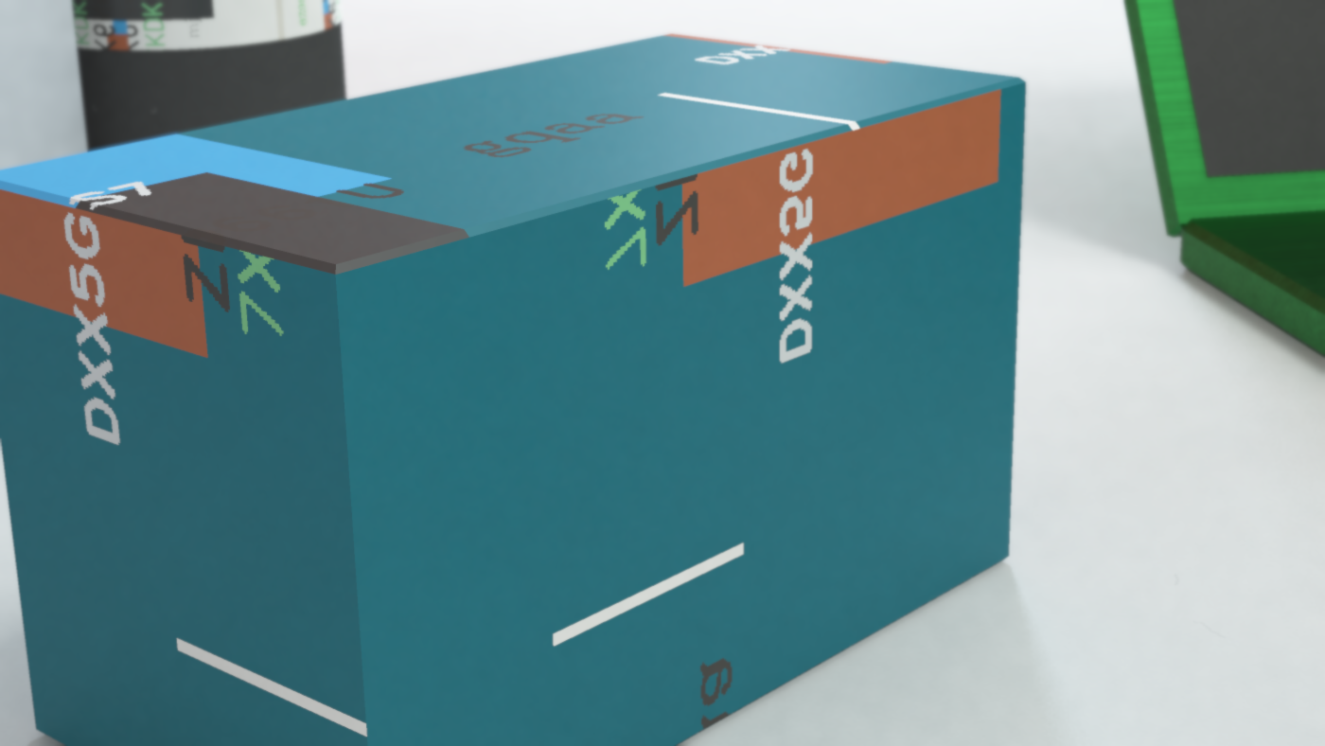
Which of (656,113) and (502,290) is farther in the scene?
(656,113)

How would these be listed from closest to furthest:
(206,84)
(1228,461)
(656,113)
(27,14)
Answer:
(656,113) < (1228,461) < (27,14) < (206,84)

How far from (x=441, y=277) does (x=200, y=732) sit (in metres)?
0.070

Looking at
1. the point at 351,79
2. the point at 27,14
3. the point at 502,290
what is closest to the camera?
the point at 502,290

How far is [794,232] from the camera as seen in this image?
280 millimetres

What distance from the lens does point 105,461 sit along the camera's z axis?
260 mm

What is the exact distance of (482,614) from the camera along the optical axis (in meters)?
0.248

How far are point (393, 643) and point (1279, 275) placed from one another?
0.893 feet

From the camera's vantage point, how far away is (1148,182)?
1.916ft

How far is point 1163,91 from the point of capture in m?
0.506

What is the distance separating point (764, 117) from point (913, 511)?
0.214 ft

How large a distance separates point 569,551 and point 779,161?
0.058m

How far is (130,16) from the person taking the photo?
57.7cm

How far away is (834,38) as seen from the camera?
0.817m

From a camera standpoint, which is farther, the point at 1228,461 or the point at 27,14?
the point at 27,14

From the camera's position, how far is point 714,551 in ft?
0.919

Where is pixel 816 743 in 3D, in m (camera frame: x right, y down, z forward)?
(0.021, 0.049, 0.283)

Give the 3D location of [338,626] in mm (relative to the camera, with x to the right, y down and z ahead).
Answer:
(-36, 28, 236)

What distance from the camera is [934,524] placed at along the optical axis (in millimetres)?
321

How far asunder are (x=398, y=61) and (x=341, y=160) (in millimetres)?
528

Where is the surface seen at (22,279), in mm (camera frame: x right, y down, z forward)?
(-79, -12, 263)

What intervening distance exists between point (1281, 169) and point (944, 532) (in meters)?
0.221
